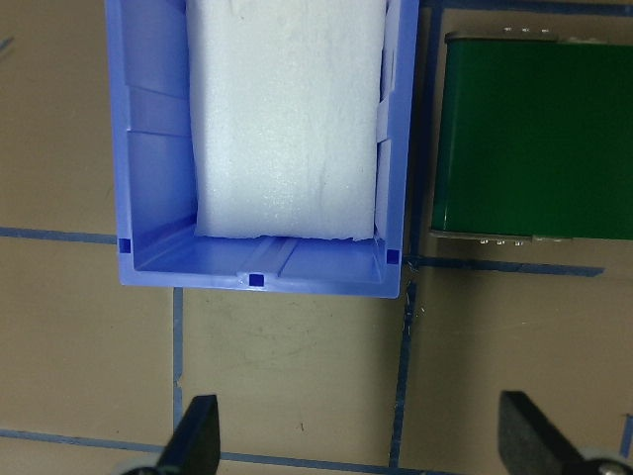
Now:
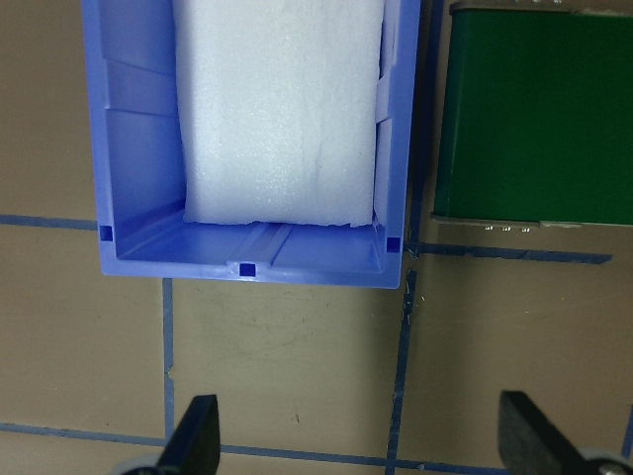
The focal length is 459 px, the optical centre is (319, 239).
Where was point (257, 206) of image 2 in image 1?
[265, 221]
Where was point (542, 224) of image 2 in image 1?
[534, 238]
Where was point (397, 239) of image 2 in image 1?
[396, 252]
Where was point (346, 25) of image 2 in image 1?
[349, 52]
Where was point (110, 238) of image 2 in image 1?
[128, 251]
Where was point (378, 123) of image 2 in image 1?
[378, 143]
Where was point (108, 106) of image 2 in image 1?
[129, 128]
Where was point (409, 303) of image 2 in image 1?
[410, 314]
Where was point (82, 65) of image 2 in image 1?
[101, 89]
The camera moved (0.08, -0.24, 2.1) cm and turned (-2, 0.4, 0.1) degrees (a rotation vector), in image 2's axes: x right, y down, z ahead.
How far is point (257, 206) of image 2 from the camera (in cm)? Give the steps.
In image 1: (265, 221)
Lens distortion: small
Corrected for the turn = (265, 221) rotated by (2, -0.4, -0.1) degrees = (262, 205)
Shift in x = 262 - 257 = 5 px, too small to triangulate
Estimated depth ~ 39.9 cm
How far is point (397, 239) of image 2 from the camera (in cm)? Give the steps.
In image 1: (396, 252)
Lens distortion: small
Corrected for the turn = (396, 252) rotated by (2, -0.4, -0.1) degrees = (393, 236)
Shift in x = 393 - 397 = -4 px, too small to triangulate
Estimated depth ~ 29.2 cm
